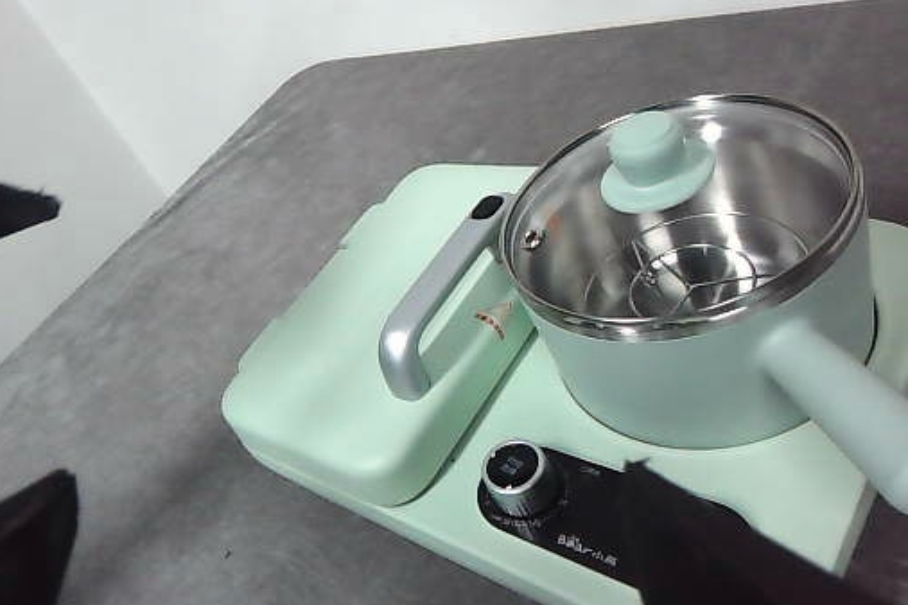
Input: Where should a robot be, right or left of the lid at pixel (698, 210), to pull it away from the side edge of the picture it's nearest?
A) right
B) left
Output: B
Input: The pot at pixel (682, 252) should sit in the middle of the final image. Trimming is not allowed, only adding canvas: which side, right or left?
A) left
B) right
Output: B
